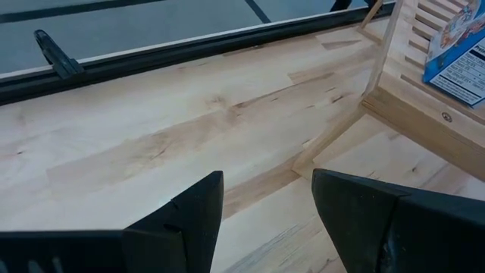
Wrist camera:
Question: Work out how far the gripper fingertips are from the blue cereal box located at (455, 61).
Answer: approx. 16.9 cm

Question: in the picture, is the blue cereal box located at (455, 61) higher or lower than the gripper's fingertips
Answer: higher

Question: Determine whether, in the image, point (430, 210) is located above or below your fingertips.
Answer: below

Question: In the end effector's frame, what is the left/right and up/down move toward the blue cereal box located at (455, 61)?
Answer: right by 13.9 cm / up by 4.8 cm

